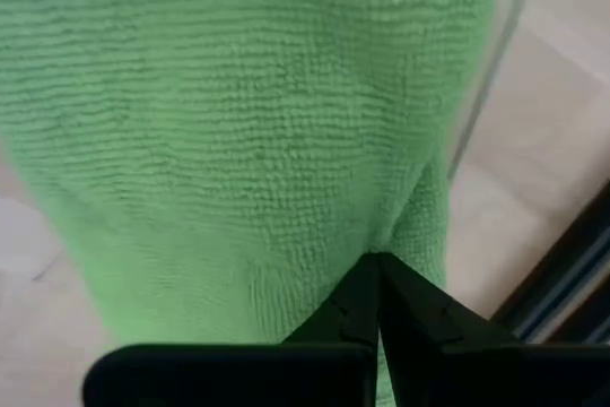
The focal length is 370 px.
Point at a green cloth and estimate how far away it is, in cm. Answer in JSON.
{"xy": [223, 128], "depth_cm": 14.2}
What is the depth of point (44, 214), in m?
0.173
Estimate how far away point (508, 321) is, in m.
0.251
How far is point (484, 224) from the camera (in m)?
0.221
